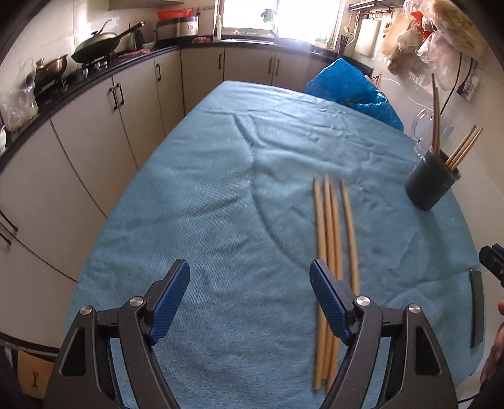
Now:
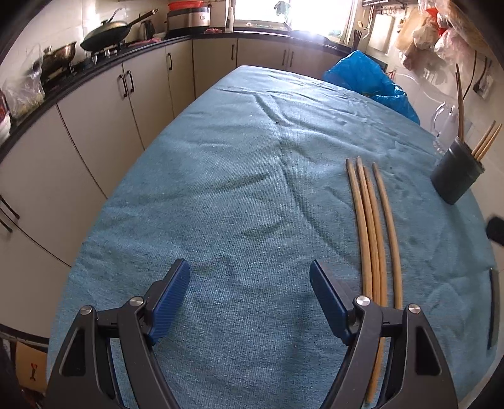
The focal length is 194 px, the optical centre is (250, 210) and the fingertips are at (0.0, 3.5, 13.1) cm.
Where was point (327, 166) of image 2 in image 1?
[294, 186]
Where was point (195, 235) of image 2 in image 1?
[178, 252]
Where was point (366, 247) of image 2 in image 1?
[324, 259]
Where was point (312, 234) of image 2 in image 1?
[274, 249]
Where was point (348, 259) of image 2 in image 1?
[306, 270]
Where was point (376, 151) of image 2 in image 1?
[347, 165]
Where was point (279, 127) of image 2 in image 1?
[253, 149]
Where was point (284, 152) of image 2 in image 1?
[255, 175]
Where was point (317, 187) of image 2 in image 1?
[282, 207]
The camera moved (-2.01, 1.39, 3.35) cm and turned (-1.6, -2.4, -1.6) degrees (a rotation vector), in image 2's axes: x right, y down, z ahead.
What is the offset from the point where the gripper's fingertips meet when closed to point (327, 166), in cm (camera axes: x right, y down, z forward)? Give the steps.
Match in image 1: (294, 186)
Lens distortion: too large to triangulate
Depth ≈ 19.8 cm
Right of the camera ≈ 8.6 cm
Down from the camera ≈ -4.8 cm
From the fingertips = (right, down, depth) - fingertips = (8.6, -4.8, 19.8) - (0.0, 3.5, 13.1) = (8.6, -8.3, 6.7) cm
Between the fingers? no
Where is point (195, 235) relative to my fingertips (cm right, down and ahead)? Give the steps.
Match in image 1: (178, 252)
Lens distortion: small
Corrected for the turn = (178, 252) rotated by (1.6, 2.4, 1.6) degrees = (186, 244)
Disparity in x = 186 - 195 = -9 px, too small to triangulate
Depth ≈ 13.7 cm
Right of the camera ≈ -4.0 cm
Down from the camera ≈ 1.9 cm
From the fingertips = (right, down, depth) - fingertips = (-4.0, 1.9, 13.7) - (0.0, 3.5, 13.1) = (-4.0, -1.6, 0.6) cm
Between the fingers? maybe
